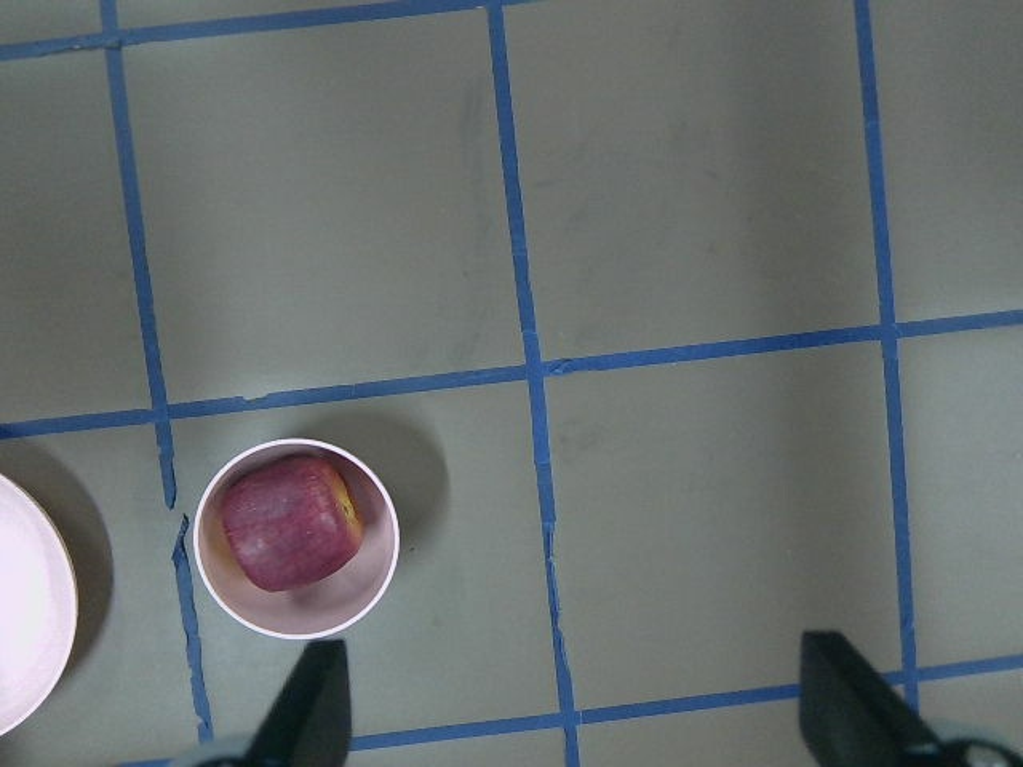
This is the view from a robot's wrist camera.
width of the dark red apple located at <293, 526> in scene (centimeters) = 7.2
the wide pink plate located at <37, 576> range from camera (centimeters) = 47.9
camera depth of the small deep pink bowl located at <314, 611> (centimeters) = 46.3
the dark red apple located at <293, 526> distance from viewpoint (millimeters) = 428
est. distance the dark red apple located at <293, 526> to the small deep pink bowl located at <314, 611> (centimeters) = 6.9
